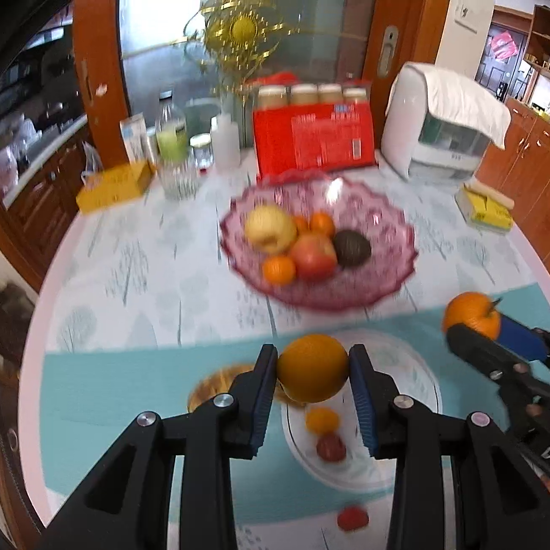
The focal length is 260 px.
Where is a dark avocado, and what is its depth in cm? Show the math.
Location: (351, 245)
Endpoints: (347, 229), (357, 266)
Size in the image = √((357 - 347)² + (266 - 229)²) = 38 px
Real size ≈ 5.5 cm
Distance from the camera = focal length × real size / size in the image = 260 × 5.5 / 38 = 37.6 cm
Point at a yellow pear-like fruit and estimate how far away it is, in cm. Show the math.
Location: (269, 226)
Endpoints: (249, 213), (290, 246)
Size in the image = √((290 - 249)² + (246 - 213)²) = 53 px
Real size ≈ 7.1 cm
Distance from the camera = focal length × real size / size in the image = 260 × 7.1 / 53 = 34.8 cm
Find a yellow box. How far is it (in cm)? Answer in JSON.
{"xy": [125, 182], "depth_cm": 42.9}
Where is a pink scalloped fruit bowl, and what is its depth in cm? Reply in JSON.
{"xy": [353, 207], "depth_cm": 43.1}
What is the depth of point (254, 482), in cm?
22.2
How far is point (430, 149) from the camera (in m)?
0.476
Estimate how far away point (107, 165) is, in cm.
52.0
